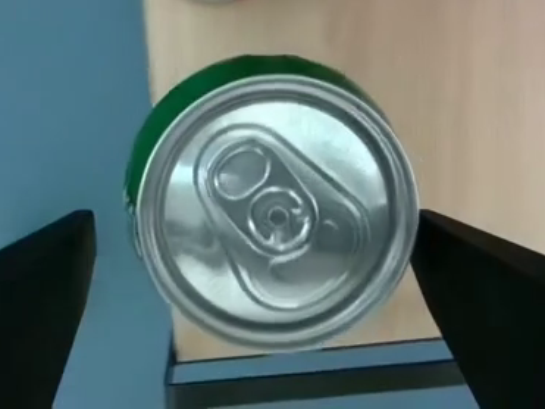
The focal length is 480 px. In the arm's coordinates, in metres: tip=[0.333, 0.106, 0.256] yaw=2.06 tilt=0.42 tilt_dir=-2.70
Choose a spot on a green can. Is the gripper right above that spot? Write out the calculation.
Green can: at (278, 225)
Spot straight below the gripper: (253, 232)
Gap right in the image ≈ 0.003 m
Gap up in the image ≈ 0.003 m
Image right, in the arm's axes = (cos(yaw), sin(yaw)) = (cos(2.06), sin(2.06)) = (-0.470, 0.883)
Image up, in the arm's axes = (-sin(yaw), cos(yaw)) = (-0.883, -0.470)
Move = gap right × image right + gap up × image up = 0.003 × (-0.470, 0.883) + 0.003 × (-0.883, -0.470) = (-0.004, 0.001) m
New position = tip + move = (0.333, 0.106) + (-0.004, 0.001) = (0.329, 0.107) m
Length of the move = √((-0.004)² + 0.001²) = 0.004 m
Lined up (within 0.02 m)? 0.004 < 0.02, so yes
